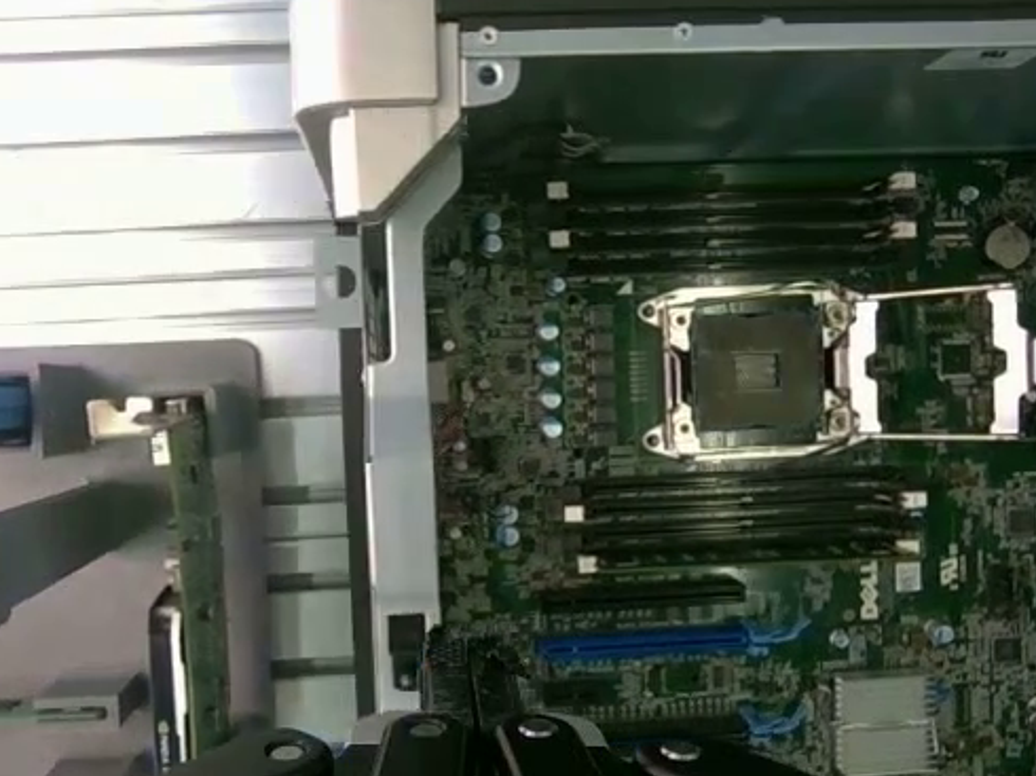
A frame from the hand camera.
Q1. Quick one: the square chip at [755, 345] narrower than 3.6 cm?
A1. No.

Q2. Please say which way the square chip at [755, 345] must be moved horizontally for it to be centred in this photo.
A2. Left.

